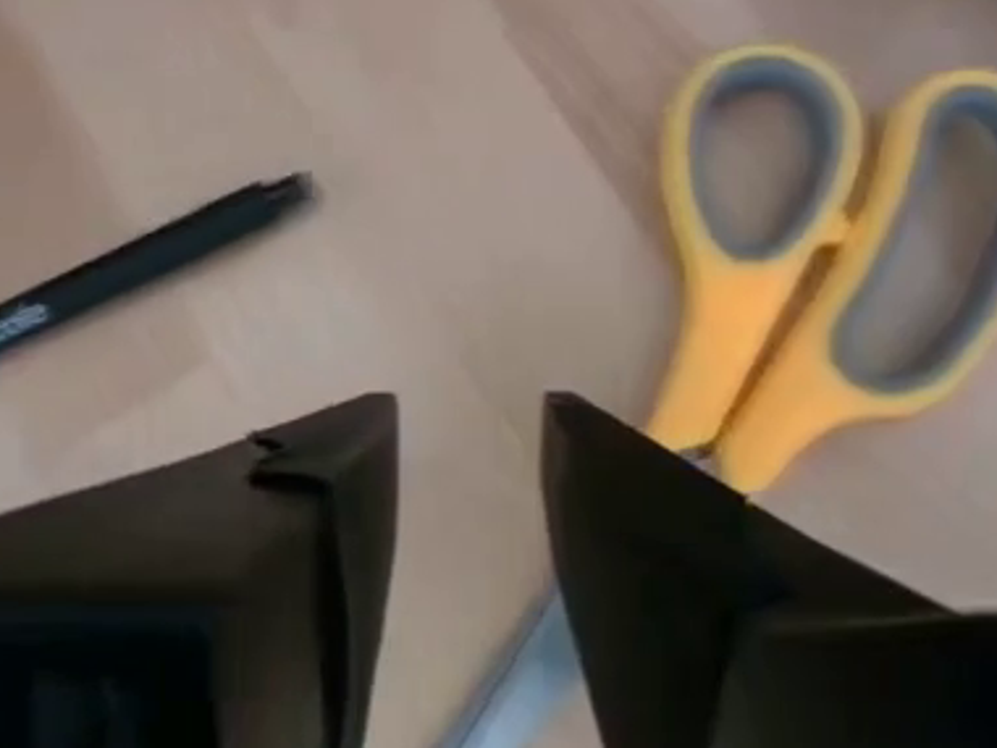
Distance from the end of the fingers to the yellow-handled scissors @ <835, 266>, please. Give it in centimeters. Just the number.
10.3
